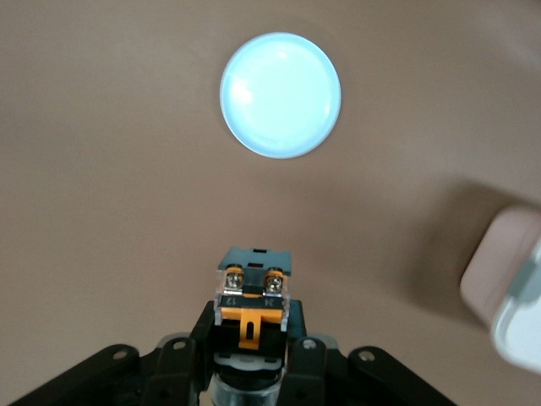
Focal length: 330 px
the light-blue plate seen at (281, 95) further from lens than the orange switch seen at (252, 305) Yes
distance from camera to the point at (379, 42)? 512 mm
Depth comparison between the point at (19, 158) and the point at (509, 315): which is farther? The point at (19, 158)
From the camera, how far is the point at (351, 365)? 110 mm
